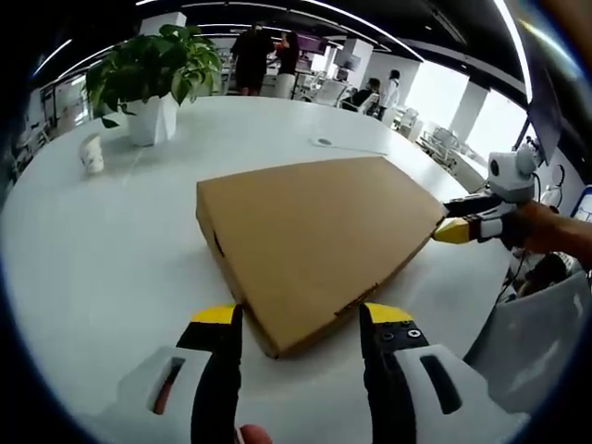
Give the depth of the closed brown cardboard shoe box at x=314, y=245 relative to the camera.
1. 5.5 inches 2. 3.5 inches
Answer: 1.
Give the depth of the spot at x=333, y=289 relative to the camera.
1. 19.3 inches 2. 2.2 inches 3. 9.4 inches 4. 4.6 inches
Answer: 4.
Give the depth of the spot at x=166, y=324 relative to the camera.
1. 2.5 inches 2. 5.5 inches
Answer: 2.
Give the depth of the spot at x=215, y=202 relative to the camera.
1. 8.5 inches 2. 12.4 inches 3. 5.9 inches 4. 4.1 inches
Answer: 3.
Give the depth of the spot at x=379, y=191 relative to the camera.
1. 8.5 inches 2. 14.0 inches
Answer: 1.
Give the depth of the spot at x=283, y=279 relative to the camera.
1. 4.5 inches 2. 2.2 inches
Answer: 1.
